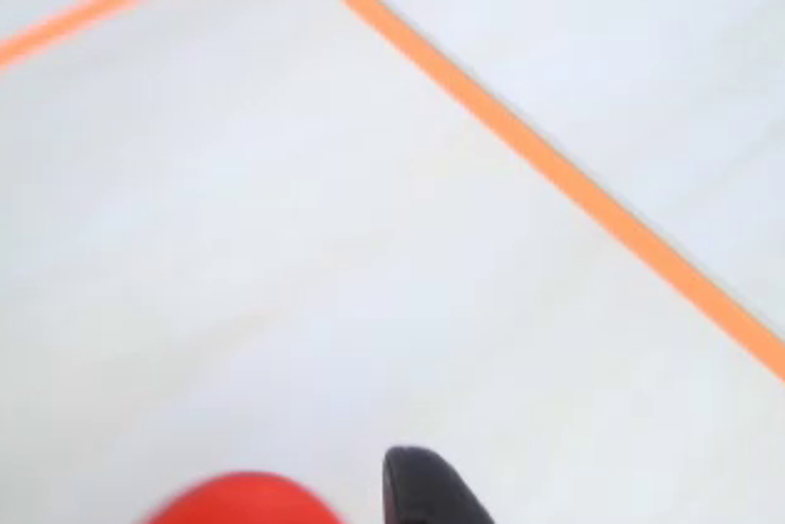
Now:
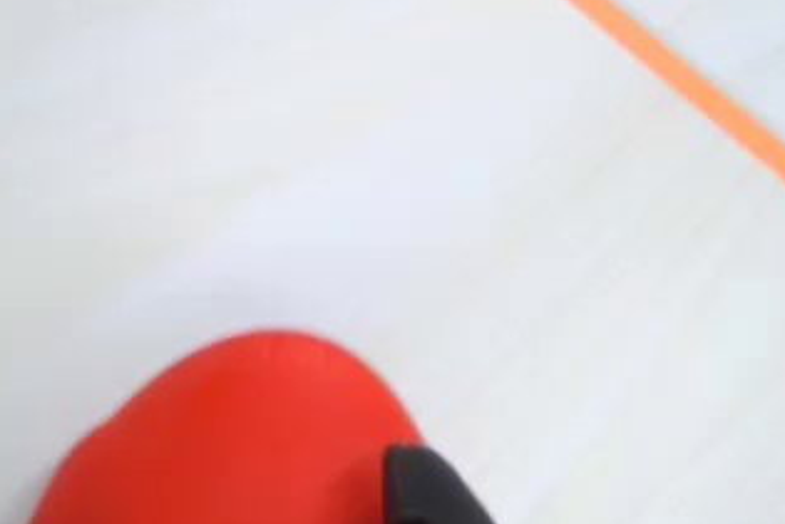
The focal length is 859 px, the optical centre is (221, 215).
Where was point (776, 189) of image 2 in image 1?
[703, 325]
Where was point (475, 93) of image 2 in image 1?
[435, 240]
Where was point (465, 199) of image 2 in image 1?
[427, 343]
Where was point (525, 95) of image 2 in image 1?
[479, 241]
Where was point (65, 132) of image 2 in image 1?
[74, 291]
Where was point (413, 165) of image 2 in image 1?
[381, 311]
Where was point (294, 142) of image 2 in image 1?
[275, 293]
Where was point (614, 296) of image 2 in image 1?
[560, 431]
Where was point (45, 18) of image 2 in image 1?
[55, 183]
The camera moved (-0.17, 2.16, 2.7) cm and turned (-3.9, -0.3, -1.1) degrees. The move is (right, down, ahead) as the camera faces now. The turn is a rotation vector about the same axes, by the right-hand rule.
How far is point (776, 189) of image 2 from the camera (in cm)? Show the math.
In image 1: (703, 325)
Lens distortion: small
Corrected for the turn = (703, 325) rotated by (3.9, 0.3, 1.1) degrees = (704, 275)
Parallax in y = 275 - 189 = 86 px
Pixels from centre = 275 - 215 = 60 px
Depth = (focal length · move down - pixels from centre · move ahead) / parallax = (859 · 2.16 - 60 · 2.7) / 86 = (1855.44 - 162) / 86 = 1693.44 / 86 = 19.7 cm
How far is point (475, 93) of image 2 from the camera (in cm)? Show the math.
In image 1: (435, 240)
Lens distortion: small
Corrected for the turn = (435, 240) rotated by (3.9, 0.3, 1.1) degrees = (440, 186)
Parallax in y = 186 - 93 = 93 px
Pixels from centre = 186 - 215 = -29 px
Depth = (focal length · move down - pixels from centre · move ahead) / parallax = (859 · 2.16 - (-29) · 2.7) / 93 = (1855.44 - (-78.3)) / 93 = 1933.74 / 93 = 20.8 cm
